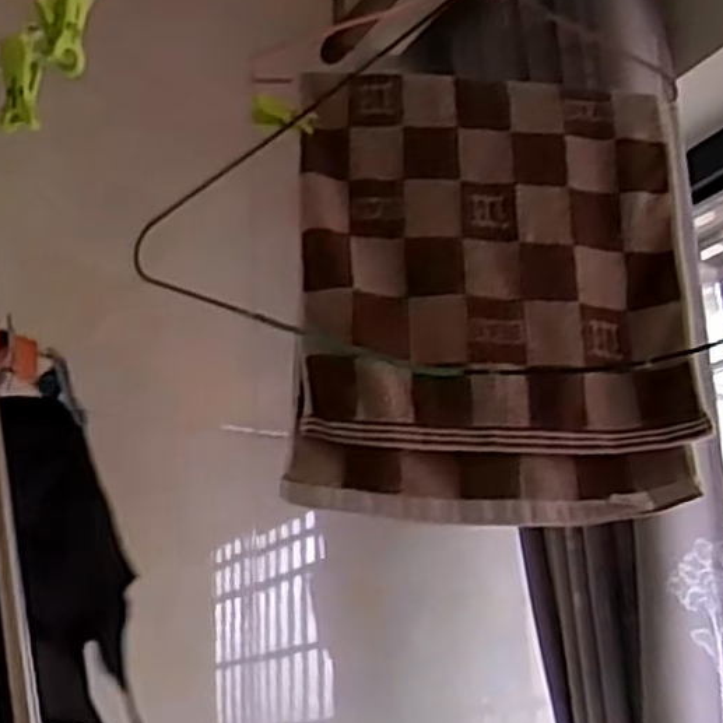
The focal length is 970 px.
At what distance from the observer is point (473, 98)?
89.8 cm

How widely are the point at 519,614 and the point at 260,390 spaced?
41.9 cm

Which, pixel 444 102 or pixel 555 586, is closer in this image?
pixel 444 102

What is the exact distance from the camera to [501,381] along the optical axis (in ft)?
2.473

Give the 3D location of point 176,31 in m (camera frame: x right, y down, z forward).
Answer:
(-0.199, -0.356, 1.064)

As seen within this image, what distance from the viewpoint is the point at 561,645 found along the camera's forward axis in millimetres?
1006

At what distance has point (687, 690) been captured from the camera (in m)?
0.927

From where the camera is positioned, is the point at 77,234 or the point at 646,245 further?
the point at 77,234

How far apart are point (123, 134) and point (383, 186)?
410 millimetres

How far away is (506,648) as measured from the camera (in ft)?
3.963

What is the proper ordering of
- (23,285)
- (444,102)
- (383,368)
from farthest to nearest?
(23,285) > (444,102) > (383,368)

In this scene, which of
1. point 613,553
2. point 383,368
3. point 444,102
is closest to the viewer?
point 383,368

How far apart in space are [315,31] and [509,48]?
0.264m

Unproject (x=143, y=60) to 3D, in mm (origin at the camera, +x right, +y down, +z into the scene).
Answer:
(-238, -328, 1076)

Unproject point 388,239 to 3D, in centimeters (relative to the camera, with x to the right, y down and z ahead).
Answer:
(2.2, -10.1, 80.8)

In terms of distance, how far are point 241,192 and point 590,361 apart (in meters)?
0.523

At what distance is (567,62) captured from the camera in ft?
3.806

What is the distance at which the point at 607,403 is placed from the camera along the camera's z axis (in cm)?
76.4

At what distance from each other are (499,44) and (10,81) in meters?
0.779

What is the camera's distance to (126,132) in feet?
3.601

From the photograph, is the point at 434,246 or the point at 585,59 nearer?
the point at 434,246

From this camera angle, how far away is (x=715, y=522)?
96.5 centimetres

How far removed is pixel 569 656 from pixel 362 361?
1.437 ft
